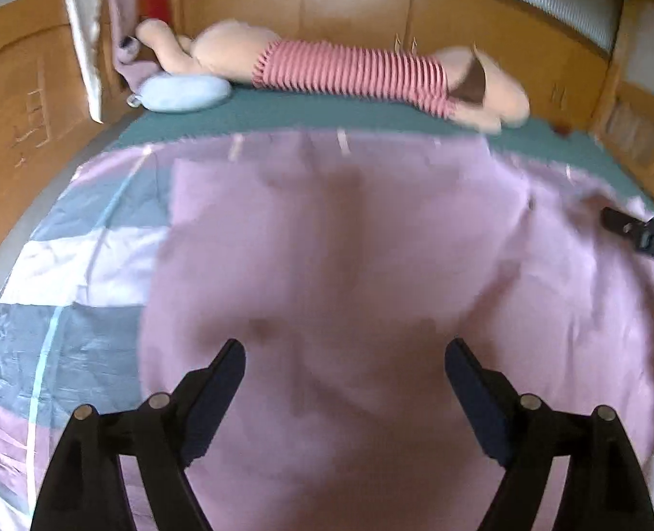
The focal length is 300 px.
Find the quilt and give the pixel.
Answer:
(69, 303)

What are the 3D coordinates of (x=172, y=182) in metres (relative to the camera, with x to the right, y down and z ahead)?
(-0.257, -0.135, 0.428)

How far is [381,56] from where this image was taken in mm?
682

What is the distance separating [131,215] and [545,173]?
849 mm

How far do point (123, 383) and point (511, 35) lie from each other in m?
1.485

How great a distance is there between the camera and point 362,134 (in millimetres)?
563

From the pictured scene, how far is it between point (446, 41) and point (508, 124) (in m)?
0.427

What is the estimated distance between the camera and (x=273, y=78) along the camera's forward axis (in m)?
0.685

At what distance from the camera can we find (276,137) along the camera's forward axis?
53.9 centimetres

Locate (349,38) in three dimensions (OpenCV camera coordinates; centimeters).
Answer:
(7.0, -82.4, 84.4)

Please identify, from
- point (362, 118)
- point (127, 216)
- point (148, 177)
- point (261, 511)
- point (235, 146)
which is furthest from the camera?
point (362, 118)

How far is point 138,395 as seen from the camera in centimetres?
21.3

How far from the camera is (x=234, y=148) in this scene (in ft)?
1.671

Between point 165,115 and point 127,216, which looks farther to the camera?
point 165,115

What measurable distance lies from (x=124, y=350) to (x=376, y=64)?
0.848 metres

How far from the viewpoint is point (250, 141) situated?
1.726 feet

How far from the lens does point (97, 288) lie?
28.3cm

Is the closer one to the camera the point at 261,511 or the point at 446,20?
the point at 261,511
